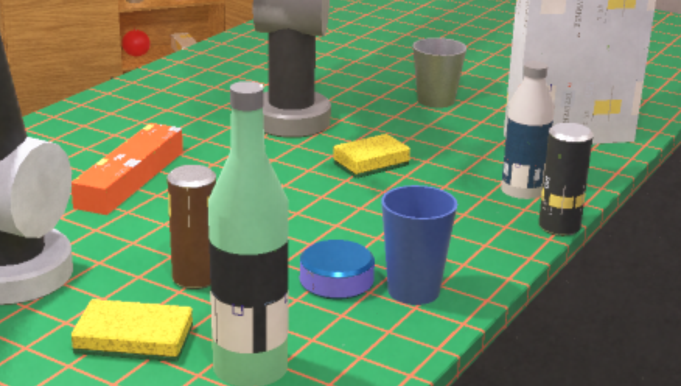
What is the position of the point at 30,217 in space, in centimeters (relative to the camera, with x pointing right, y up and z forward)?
(-33.2, -2.6, 128.4)

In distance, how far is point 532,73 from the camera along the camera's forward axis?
1523 millimetres

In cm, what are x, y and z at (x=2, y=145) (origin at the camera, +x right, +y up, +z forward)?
(-35.2, 4.9, 125.1)

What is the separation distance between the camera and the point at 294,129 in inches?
68.38

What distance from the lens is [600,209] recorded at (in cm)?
155.9

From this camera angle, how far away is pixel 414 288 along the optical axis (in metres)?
1.318

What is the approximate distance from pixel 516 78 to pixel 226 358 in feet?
2.357

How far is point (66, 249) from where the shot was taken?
135.3cm

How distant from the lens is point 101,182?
1.507 metres

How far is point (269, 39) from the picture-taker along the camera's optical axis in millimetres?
1726

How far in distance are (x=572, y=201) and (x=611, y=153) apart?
0.290m

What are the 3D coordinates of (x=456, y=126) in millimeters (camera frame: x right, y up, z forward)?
(174, 99, 1800)

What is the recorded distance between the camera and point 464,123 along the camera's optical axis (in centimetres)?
181.1

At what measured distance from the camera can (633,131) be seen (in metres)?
1.756

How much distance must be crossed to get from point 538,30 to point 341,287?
53.9 cm
